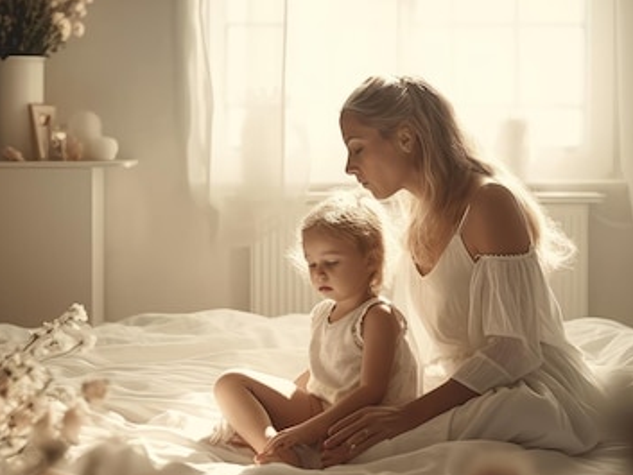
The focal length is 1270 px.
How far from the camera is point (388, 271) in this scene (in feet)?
8.29

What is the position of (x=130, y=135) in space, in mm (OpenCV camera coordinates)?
(-677, -371, 4602)

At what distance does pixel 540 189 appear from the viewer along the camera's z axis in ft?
15.0

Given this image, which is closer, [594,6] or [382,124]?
[382,124]

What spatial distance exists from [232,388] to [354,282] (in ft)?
1.07

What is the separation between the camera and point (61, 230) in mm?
4176

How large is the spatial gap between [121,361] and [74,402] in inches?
66.8

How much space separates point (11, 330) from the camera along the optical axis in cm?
314

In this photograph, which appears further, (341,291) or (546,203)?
(546,203)

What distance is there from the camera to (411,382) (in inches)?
93.3

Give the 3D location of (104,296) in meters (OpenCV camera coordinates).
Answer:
(-0.78, 0.22, 4.66)

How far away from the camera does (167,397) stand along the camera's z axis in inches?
103

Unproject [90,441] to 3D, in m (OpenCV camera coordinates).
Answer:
(-0.37, 0.34, 2.08)

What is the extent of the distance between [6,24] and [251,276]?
1.23 m

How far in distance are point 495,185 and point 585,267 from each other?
221 cm

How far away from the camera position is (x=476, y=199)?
2.44 metres

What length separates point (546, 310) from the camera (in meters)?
2.40

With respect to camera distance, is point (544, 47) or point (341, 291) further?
point (544, 47)

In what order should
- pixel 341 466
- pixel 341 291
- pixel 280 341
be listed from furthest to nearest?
pixel 280 341 → pixel 341 291 → pixel 341 466

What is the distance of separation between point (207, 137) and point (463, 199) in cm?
208

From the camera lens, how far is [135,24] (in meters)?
4.57

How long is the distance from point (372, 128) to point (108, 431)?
0.79 m

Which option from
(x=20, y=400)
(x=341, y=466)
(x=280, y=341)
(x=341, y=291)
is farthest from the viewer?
(x=280, y=341)
